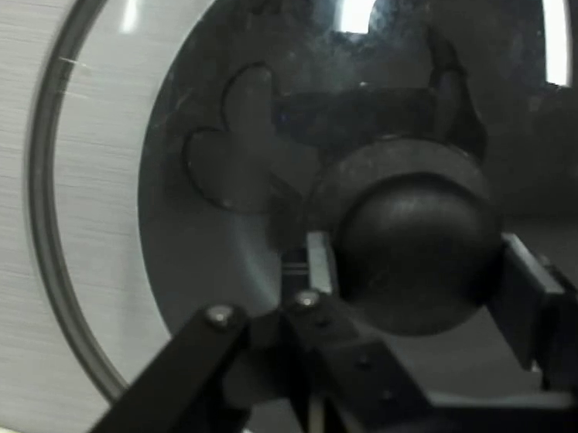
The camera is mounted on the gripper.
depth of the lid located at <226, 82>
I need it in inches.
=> Measured from the camera, the lid located at <226, 82> is 7.6 inches away.
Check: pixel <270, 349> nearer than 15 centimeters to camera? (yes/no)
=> yes
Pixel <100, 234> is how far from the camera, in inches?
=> The distance from the camera to pixel <100, 234> is 14.4 inches.
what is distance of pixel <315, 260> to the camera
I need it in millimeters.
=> Relative to the camera, pixel <315, 260> sits at a depth of 147 millimeters.
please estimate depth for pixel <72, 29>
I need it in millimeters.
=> Pixel <72, 29> sits 194 millimeters from the camera.
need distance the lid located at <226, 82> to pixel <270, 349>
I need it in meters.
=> The direct distance between the lid located at <226, 82> and pixel <270, 349> works out to 0.106 meters.
